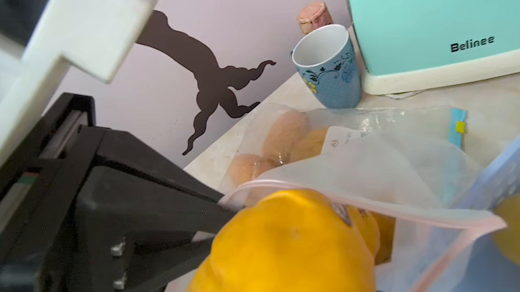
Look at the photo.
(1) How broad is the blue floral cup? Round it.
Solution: 7 cm
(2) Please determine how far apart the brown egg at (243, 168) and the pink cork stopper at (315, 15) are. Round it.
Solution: 23 cm
